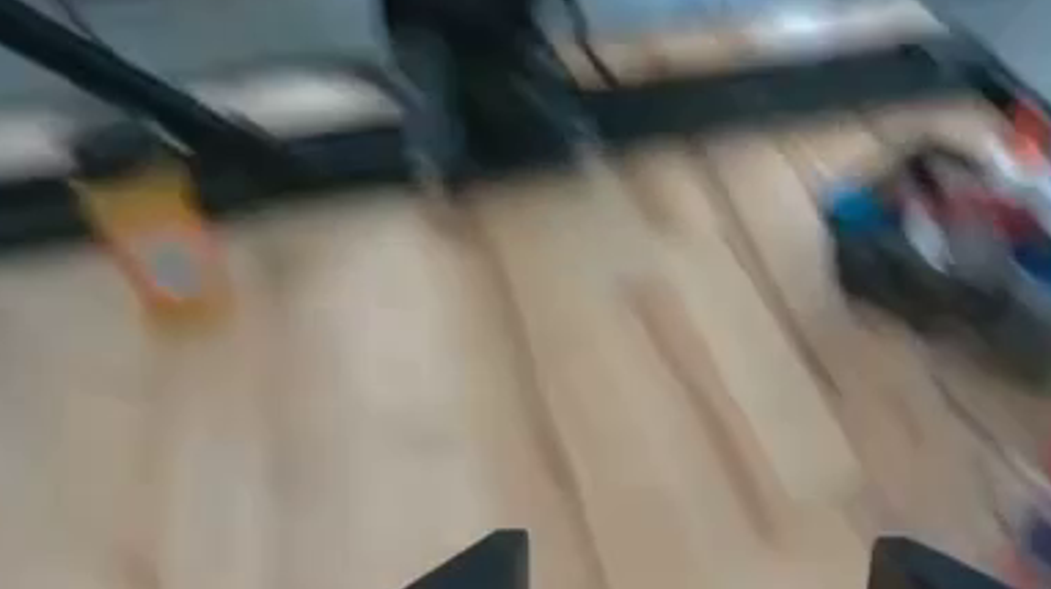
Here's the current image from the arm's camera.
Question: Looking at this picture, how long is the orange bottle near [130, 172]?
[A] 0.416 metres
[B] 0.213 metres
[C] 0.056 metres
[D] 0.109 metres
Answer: [D]

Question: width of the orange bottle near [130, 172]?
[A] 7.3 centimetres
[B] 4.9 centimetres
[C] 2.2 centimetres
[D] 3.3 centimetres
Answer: [B]

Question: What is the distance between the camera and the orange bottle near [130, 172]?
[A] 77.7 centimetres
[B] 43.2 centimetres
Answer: [B]

